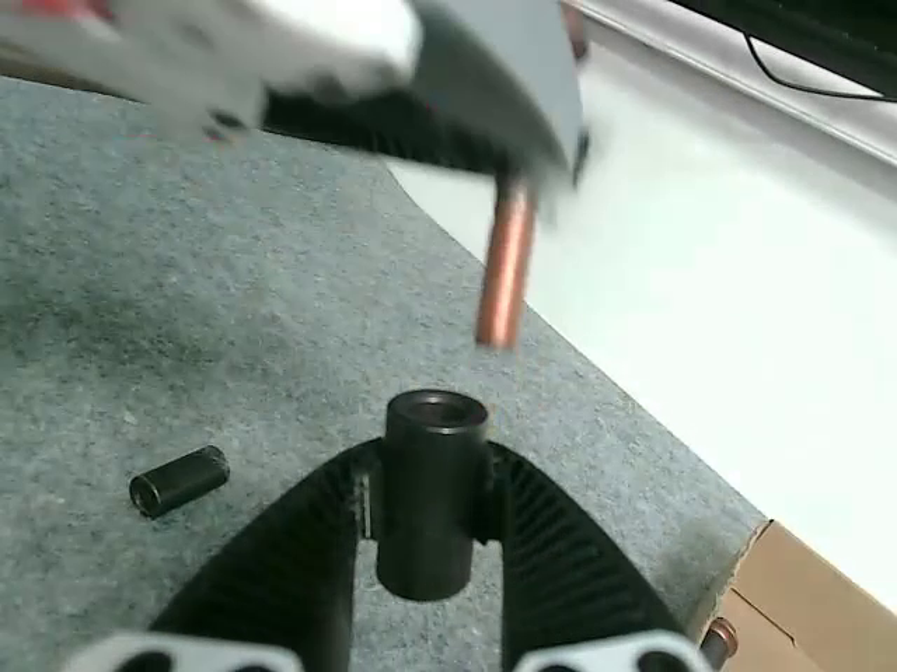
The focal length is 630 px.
[INFO] gripper opening for the loose sleeve at pixel (177, 480) (mm): 18
[INFO] range the loose sleeve at pixel (177, 480) to the black sleeve at pixel (432, 496) (mm): 173
